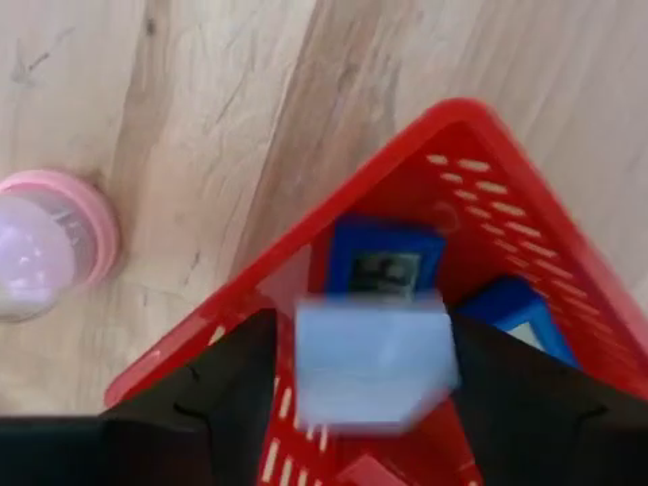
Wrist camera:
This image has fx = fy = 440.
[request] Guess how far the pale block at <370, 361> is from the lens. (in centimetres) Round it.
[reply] approximately 9 centimetres
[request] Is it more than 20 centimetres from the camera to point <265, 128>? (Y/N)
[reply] N
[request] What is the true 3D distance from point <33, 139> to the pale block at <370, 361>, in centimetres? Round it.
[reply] approximately 13 centimetres
